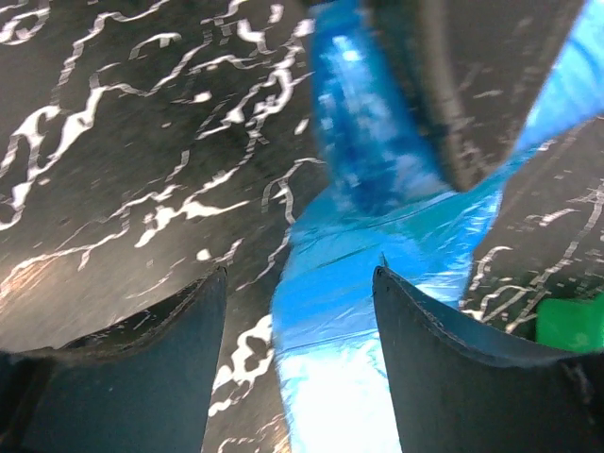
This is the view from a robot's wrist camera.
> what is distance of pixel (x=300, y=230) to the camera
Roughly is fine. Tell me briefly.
About 220 mm.
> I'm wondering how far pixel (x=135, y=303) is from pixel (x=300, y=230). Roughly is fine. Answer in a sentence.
My estimate is 101 mm.
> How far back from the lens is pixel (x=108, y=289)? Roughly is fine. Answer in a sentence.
I'd say 202 mm.
